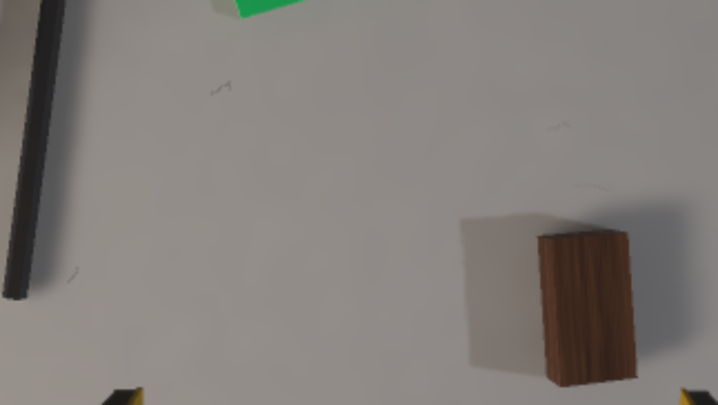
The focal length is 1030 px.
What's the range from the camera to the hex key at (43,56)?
~218 millimetres

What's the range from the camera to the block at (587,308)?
~234 millimetres

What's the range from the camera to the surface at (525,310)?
~242 millimetres

